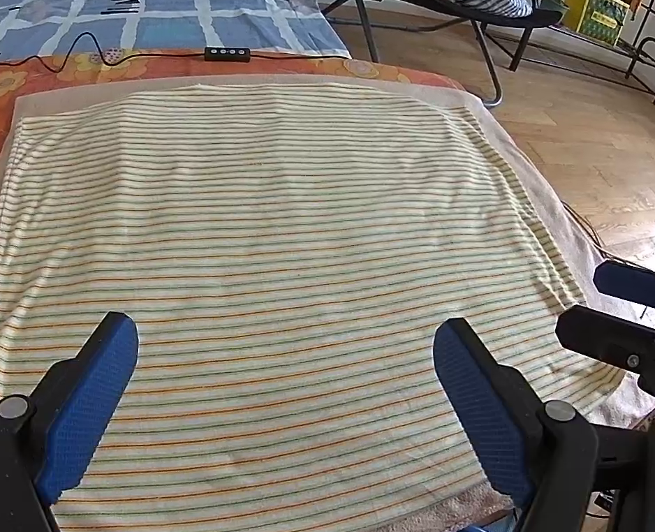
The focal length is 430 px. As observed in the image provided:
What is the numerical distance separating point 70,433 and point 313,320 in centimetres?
25.3

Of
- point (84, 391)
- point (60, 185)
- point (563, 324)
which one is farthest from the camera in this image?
point (60, 185)

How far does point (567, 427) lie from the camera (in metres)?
0.07

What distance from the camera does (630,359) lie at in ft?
0.43

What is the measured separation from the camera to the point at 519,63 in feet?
5.54

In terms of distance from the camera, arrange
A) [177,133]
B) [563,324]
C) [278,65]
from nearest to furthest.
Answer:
[563,324]
[177,133]
[278,65]

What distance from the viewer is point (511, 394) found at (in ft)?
0.27

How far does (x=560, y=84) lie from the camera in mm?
1664

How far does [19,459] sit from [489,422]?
0.09 m

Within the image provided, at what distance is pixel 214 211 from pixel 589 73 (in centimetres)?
242.5

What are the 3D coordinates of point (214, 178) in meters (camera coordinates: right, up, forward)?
(-0.104, 0.080, 0.380)

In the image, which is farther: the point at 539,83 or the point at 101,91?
the point at 539,83

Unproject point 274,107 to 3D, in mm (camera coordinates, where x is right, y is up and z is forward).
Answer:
(-59, 181, 467)

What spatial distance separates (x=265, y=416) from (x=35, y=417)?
0.705 feet

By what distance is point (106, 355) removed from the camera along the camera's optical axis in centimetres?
9.1

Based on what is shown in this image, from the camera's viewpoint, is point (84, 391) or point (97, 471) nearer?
point (84, 391)

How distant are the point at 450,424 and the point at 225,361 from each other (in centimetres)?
16.8

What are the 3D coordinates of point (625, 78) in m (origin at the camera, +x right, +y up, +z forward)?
(2.001, 1.113, 2.120)

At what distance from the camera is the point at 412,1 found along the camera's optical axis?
0.96m

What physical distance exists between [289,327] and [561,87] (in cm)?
192.3

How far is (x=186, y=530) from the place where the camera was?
0.21 m

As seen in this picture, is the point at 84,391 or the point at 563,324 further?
the point at 563,324

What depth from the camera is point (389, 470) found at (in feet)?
0.87
